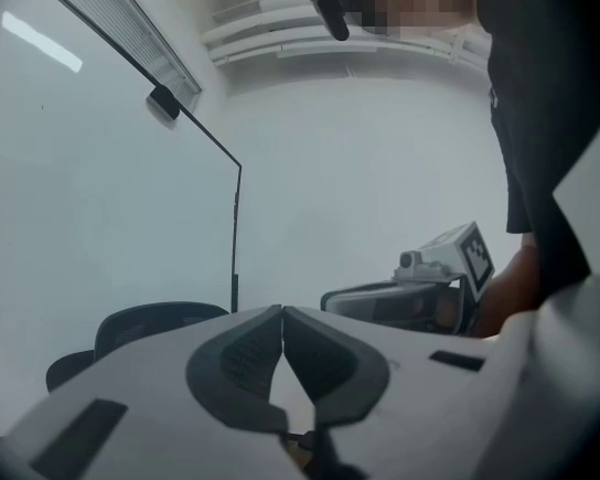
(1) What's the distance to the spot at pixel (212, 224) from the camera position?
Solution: about 23.8 in
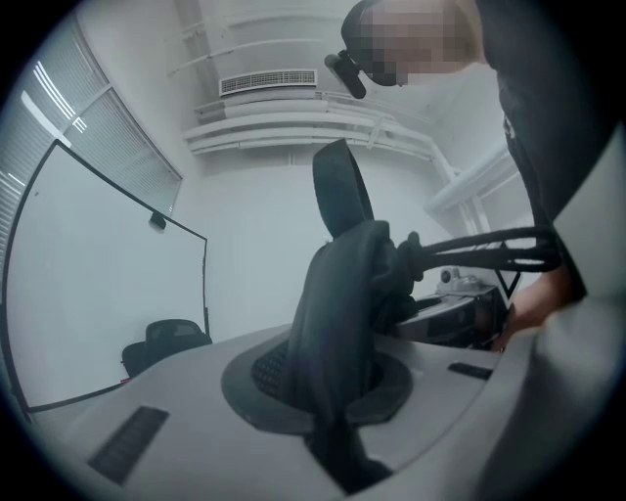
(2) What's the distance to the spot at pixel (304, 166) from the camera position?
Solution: about 63.0 in
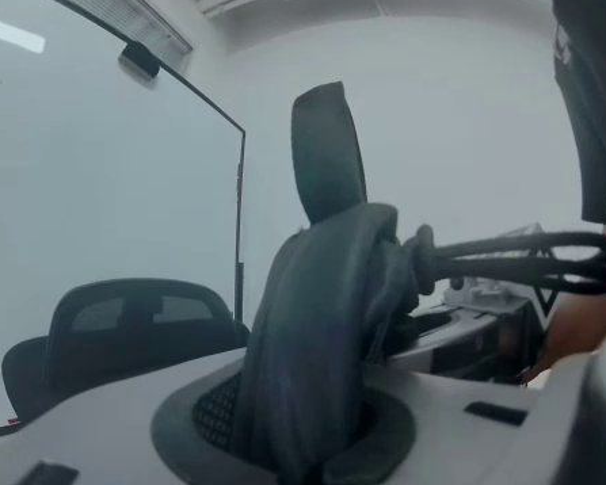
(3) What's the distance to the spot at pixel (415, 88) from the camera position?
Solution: about 31.3 in
